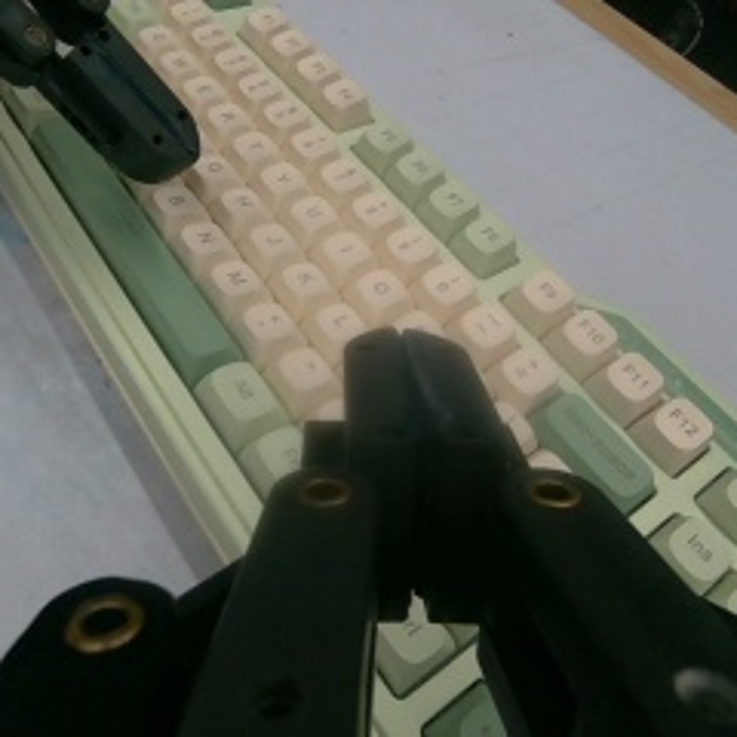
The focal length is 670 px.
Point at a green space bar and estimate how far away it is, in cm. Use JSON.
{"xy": [194, 342], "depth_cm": 18.4}
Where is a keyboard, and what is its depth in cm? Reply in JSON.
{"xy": [317, 237], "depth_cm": 21.9}
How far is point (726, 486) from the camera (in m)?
0.181
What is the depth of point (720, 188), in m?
0.352
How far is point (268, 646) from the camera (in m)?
0.054
